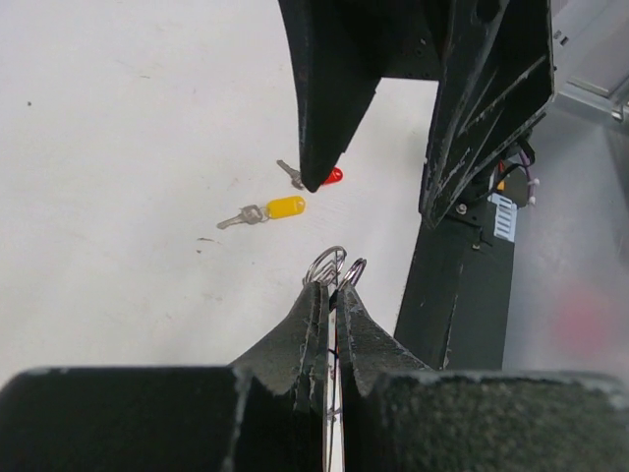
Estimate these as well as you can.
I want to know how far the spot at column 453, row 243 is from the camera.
511mm from the camera.
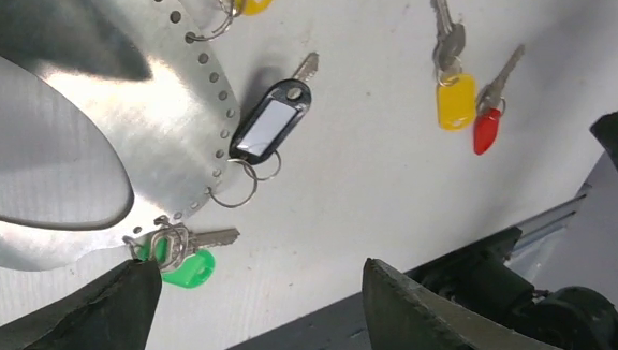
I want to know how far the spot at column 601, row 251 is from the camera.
716mm from the camera.
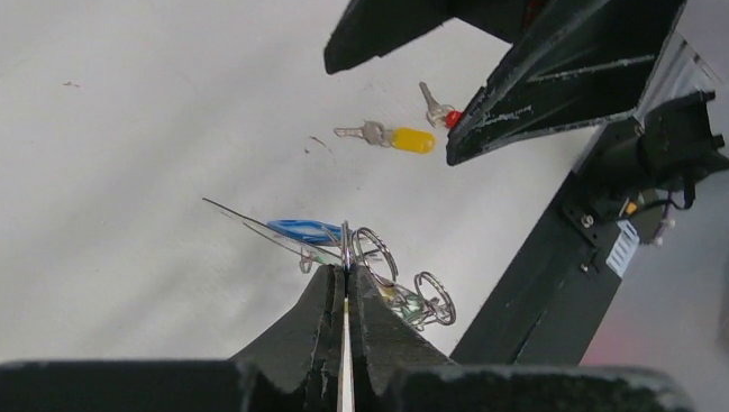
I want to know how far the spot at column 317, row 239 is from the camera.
413mm from the camera.
